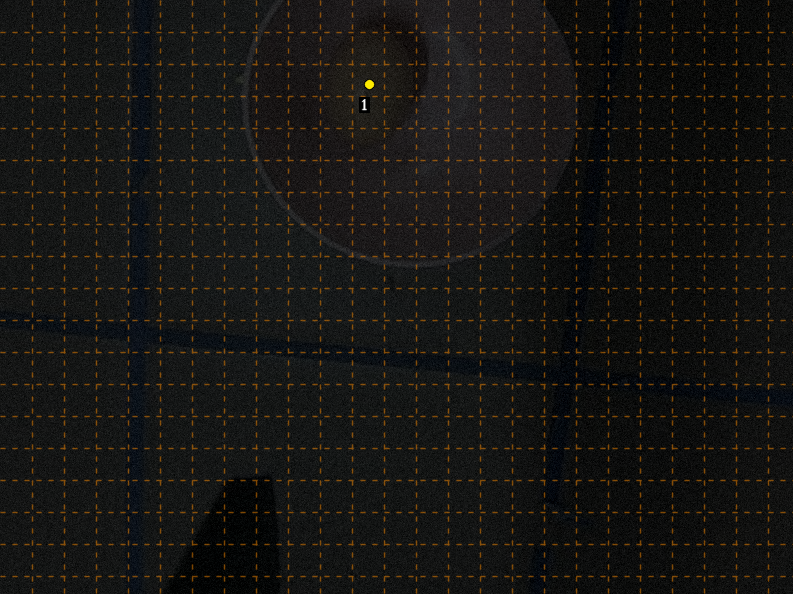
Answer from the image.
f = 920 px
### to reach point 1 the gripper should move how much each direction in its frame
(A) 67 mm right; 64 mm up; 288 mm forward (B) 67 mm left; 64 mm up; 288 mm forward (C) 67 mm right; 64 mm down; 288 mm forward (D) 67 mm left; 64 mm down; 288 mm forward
(B)

